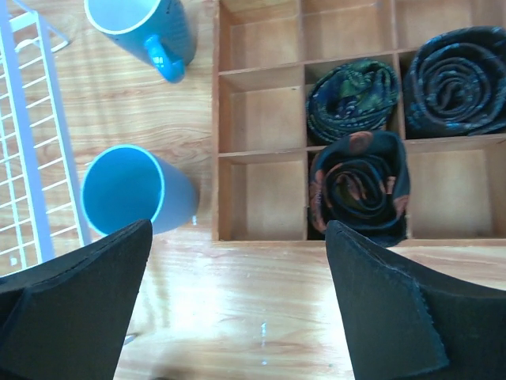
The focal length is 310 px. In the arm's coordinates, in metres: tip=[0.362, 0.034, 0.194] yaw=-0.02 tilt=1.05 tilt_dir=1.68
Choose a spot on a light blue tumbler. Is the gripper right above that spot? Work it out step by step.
Light blue tumbler: pixel (130, 185)
Going straight down, the gripper lands at: (279, 234)
Gap right in the image ≈ -0.145 m
Gap up in the image ≈ 0.047 m
Image right, in the arm's axes = (cos(yaw), sin(yaw)) = (cos(-0.02), sin(-0.02)) = (1.000, -0.020)
Image up, in the arm's axes = (-sin(yaw), cos(yaw)) = (0.020, 1.000)
Move = gap right × image right + gap up × image up = -0.145 × (1.000, -0.020) + 0.047 × (0.020, 1.000) = (-0.144, 0.050) m
Target = tip + move = (0.362, 0.034) + (-0.144, 0.050) = (0.218, 0.084) m
Distance to move = √((-0.144)² + 0.050²) = 0.152 m
Lined up (within 0.02 m)? 0.152 ≥ 0.02, so no
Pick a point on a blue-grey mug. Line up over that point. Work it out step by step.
Blue-grey mug: pixel (152, 29)
Going straight down, the gripper lands at: (279, 234)
Gap right in the image ≈ -0.104 m
Gap up in the image ≈ 0.183 m
Image right, in the arm's axes = (cos(yaw), sin(yaw)) = (cos(-0.02), sin(-0.02)) = (1.000, -0.020)
Image up, in the arm's axes = (-sin(yaw), cos(yaw)) = (0.020, 1.000)
Move = gap right × image right + gap up × image up = -0.104 × (1.000, -0.020) + 0.183 × (0.020, 1.000) = (-0.100, 0.185) m
Target = tip + move = (0.362, 0.034) + (-0.100, 0.185) = (0.262, 0.219) m
Distance to move = √((-0.100)² + 0.185²) = 0.210 m
Lined up already (within 0.02 m)? 0.210 ≥ 0.02, so no
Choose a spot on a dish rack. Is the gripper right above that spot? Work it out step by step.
Dish rack: pixel (43, 222)
Going straight down, the gripper lands at: (279, 234)
Gap right in the image ≈ -0.193 m
Gap up in the image ≈ 0.008 m
Image right, in the arm's axes = (cos(yaw), sin(yaw)) = (cos(-0.02), sin(-0.02)) = (1.000, -0.020)
Image up, in the arm's axes = (-sin(yaw), cos(yaw)) = (0.020, 1.000)
Move = gap right × image right + gap up × image up = -0.193 × (1.000, -0.020) + 0.008 × (0.020, 1.000) = (-0.193, 0.012) m
Target = tip + move = (0.362, 0.034) + (-0.193, 0.012) = (0.169, 0.046) m
Distance to move = √((-0.193)² + 0.012²) = 0.193 m
Lined up (within 0.02 m)? 0.193 ≥ 0.02, so no
